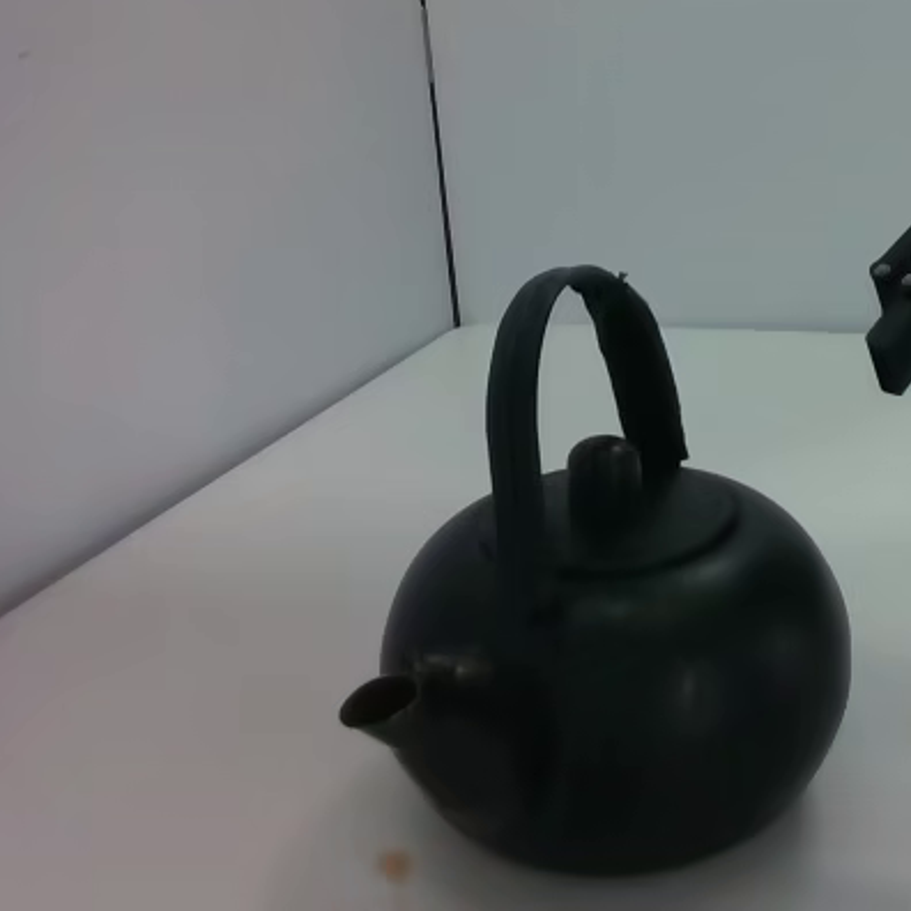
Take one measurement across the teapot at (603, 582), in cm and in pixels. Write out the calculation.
Real size ≈ 12.1 cm
Opposite edges: (451, 520), (846, 683)
Size in the image = √((846 - 451)² + (683 - 520)²) = 427 px
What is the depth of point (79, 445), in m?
0.604
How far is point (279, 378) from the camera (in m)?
0.738
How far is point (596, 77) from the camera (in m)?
0.837
